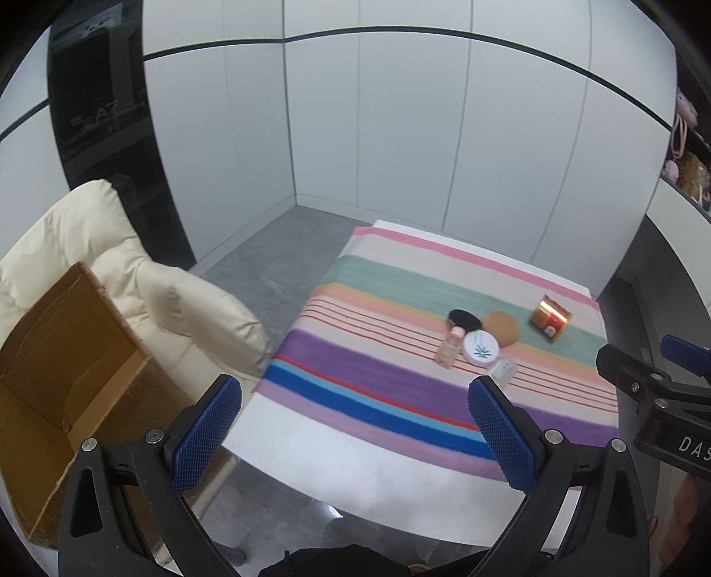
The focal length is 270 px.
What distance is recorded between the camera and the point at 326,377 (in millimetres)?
344

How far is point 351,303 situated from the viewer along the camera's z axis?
1.422ft

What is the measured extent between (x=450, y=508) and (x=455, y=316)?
0.897ft

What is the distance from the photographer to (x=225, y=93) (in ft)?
2.70

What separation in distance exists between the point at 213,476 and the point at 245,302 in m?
0.85

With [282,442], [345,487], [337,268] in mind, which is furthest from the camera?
[337,268]

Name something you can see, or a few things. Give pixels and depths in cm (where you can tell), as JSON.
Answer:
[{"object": "cream padded chair", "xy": [132, 275], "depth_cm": 41.1}, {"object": "open cardboard box", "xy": [57, 369]}]

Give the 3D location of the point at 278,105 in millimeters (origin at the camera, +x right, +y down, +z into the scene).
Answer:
(-390, -1006, 1113)

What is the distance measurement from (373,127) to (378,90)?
0.19m

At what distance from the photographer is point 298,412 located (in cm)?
31.1

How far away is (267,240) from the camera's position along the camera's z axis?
1.35 metres

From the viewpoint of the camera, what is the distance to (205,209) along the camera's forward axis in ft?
3.44

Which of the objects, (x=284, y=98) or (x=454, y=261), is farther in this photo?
(x=284, y=98)

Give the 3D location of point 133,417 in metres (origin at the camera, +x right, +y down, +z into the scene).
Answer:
(-0.174, 0.093, 0.147)

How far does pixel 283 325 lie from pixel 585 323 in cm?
93.2

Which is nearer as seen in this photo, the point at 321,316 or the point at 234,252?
the point at 321,316

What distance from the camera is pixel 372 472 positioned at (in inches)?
10.27

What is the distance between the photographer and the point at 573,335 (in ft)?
1.25
